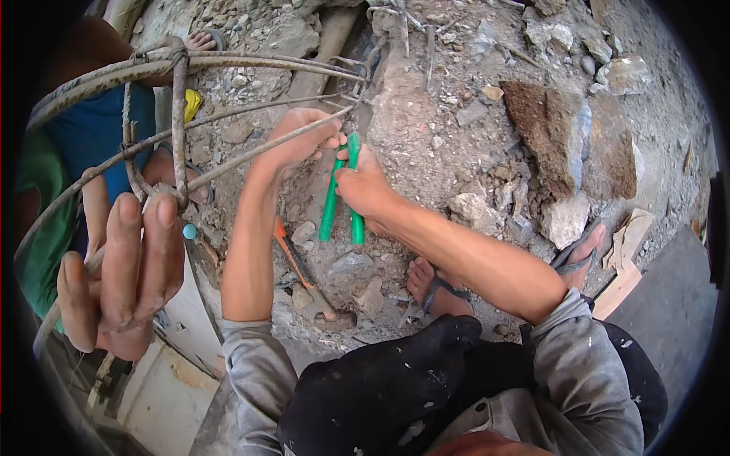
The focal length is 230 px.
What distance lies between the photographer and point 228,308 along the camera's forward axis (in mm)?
271

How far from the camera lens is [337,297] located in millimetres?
591

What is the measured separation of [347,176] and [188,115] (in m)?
0.492

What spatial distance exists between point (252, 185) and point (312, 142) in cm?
9.5

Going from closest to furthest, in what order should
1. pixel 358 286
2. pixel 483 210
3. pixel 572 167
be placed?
1. pixel 572 167
2. pixel 483 210
3. pixel 358 286

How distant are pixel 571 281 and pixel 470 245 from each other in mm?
302

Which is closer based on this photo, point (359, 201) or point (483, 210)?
point (359, 201)

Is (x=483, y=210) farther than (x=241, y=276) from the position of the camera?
Yes

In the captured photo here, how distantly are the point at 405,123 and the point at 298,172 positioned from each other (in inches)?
12.11

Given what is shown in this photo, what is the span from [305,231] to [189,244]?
673 millimetres

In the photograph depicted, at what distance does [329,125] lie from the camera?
30.4 centimetres

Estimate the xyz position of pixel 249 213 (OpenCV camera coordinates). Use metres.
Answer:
(-0.149, -0.021, 0.261)

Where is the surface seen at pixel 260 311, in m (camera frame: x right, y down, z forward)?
(-0.156, 0.116, 0.292)

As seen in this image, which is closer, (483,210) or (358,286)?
(483,210)

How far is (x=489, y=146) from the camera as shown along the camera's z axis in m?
0.302

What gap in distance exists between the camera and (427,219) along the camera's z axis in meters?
0.248

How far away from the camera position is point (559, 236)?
0.968 feet

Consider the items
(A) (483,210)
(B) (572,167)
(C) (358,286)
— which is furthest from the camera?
(C) (358,286)

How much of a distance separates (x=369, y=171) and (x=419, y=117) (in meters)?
0.124

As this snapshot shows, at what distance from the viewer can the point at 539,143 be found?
0.758ft

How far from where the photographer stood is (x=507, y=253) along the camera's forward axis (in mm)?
225

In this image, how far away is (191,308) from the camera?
1.161 metres

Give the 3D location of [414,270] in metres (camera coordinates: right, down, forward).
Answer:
(0.082, 0.076, 0.432)
